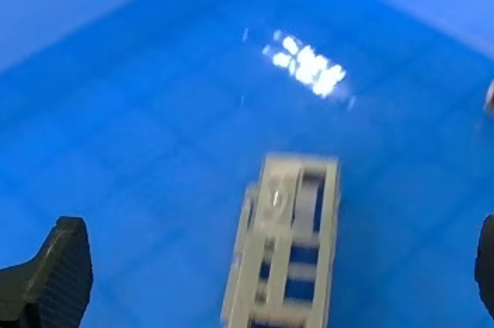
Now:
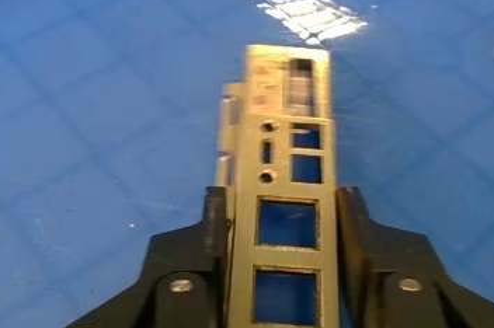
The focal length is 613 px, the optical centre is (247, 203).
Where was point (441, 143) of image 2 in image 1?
[427, 232]
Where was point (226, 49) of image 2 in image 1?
[220, 153]
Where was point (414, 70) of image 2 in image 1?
[399, 158]
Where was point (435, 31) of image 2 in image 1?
[418, 116]
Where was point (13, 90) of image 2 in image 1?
[27, 212]
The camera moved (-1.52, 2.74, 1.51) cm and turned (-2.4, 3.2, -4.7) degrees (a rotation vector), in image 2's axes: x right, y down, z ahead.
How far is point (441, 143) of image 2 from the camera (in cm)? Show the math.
Same point in image 1: (427, 232)
Lens distortion: small
Corrected for the turn = (427, 232) rotated by (2.4, -3.2, 4.7) degrees = (388, 219)
Parallax in y = 219 - 143 = 76 px
Pixels from centre = 219 - 203 = 16 px
Depth = (focal length * move down - pixels from centre * move ahead) / parallax = (613 * 2.74 - 16 * 1.51) / 76 = (1679.62 - 24.16) / 76 = 1655.46 / 76 = 21.8 cm
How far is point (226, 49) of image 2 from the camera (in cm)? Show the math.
Same point in image 1: (220, 153)
Lens distortion: small
Corrected for the turn = (220, 153) rotated by (2.4, -3.2, 4.7) degrees = (191, 123)
Parallax in y = 123 - 49 = 74 px
Pixels from centre = 123 - 203 = -80 px
Depth = (focal length * move down - pixels from centre * move ahead) / parallax = (613 * 2.74 - (-80) * 1.51) / 74 = (1679.62 - (-120.8)) / 74 = 1800.42 / 74 = 24.3 cm
